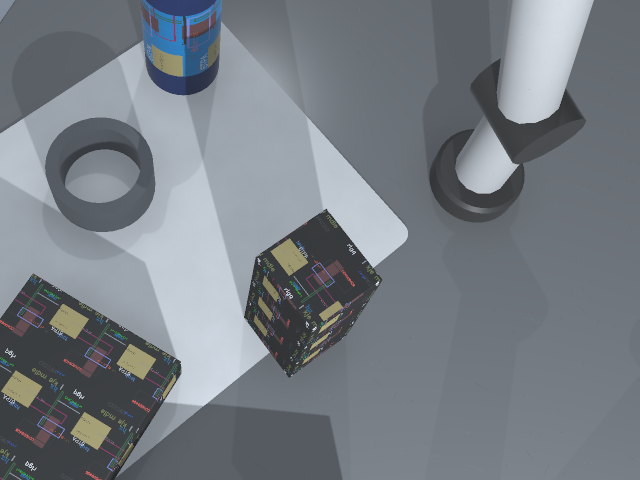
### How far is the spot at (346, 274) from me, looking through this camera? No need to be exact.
29 inches

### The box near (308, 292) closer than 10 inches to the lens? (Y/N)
N

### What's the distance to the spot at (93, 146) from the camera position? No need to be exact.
37 inches

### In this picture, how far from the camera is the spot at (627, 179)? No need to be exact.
40 inches

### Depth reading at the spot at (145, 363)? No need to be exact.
33 inches

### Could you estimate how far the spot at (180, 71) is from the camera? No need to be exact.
37 inches

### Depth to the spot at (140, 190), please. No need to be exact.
35 inches

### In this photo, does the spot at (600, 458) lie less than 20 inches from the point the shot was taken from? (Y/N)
N

